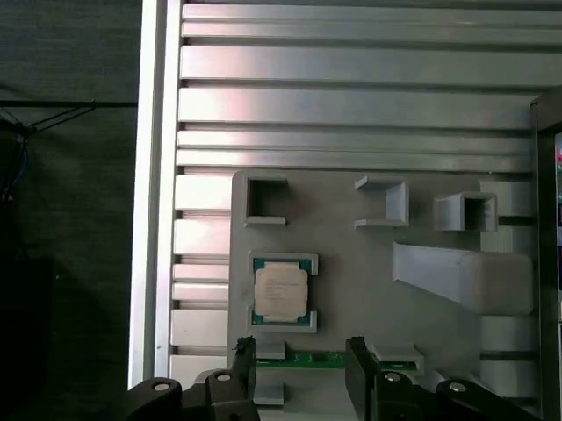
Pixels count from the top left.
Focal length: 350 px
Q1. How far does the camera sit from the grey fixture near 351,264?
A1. About 11.8 inches from the camera.

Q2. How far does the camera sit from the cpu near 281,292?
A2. About 11.2 inches from the camera.

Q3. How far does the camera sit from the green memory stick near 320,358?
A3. About 11.2 inches from the camera.

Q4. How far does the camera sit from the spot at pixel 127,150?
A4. About 45.8 inches from the camera.

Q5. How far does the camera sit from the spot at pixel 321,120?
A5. About 12.3 inches from the camera.

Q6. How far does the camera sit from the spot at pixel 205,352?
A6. About 12.0 inches from the camera.

